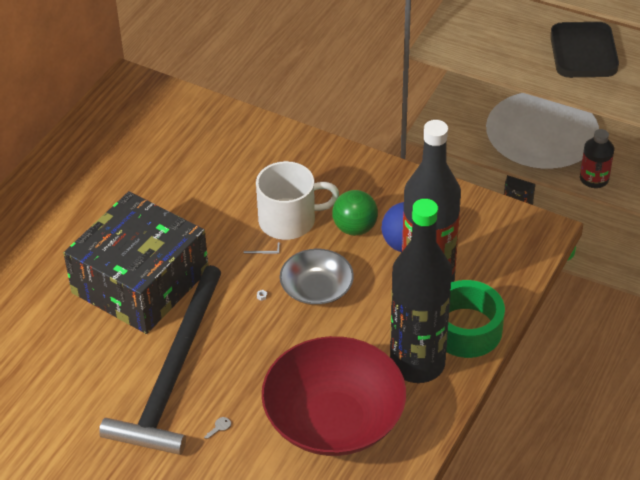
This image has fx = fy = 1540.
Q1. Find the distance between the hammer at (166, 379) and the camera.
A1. About 2.05 m.

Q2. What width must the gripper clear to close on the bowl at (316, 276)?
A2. About 0.10 m.

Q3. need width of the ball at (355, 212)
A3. Maybe 0.06 m.

